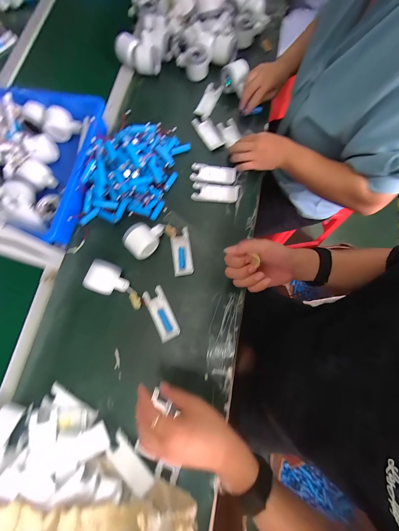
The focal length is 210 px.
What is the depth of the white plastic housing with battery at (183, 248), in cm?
45.8
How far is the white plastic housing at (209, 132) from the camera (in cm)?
54.3
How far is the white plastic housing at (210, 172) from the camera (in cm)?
50.9
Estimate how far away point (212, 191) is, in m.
0.502
